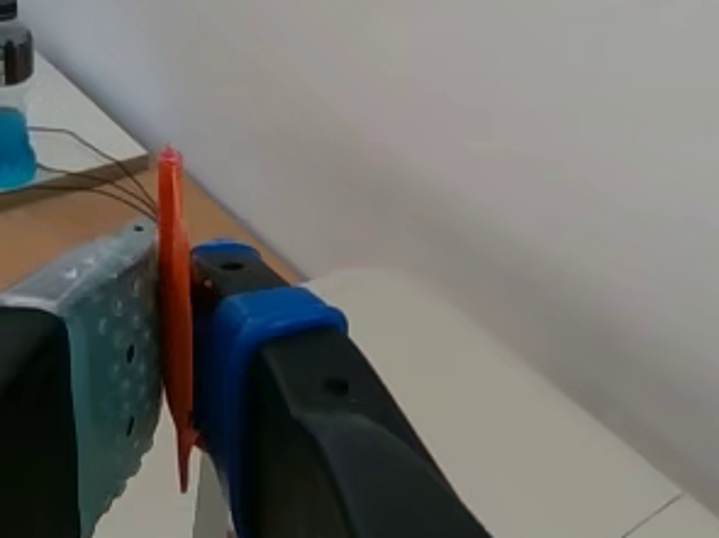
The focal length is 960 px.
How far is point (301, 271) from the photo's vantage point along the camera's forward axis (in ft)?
3.499

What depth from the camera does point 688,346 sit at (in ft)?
2.402

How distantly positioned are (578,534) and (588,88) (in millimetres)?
330

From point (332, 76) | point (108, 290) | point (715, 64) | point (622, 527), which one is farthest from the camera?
point (332, 76)

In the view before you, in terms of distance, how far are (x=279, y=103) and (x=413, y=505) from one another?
0.954m

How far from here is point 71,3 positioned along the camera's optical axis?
1266mm

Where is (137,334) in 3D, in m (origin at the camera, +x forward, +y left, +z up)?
(0.118, 0.028, -0.008)

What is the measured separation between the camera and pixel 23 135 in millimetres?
1097

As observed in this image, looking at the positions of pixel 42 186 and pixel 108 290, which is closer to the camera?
pixel 108 290

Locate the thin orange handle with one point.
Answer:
(174, 222)

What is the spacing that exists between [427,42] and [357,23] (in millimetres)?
87

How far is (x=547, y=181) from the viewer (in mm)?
778

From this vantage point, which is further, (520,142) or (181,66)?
(181,66)

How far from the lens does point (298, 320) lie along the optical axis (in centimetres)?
10.3

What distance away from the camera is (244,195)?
1.101 meters

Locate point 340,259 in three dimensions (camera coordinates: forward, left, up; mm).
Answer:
(1006, 22, 11)

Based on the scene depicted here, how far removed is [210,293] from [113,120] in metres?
1.192

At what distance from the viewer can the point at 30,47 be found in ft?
3.288
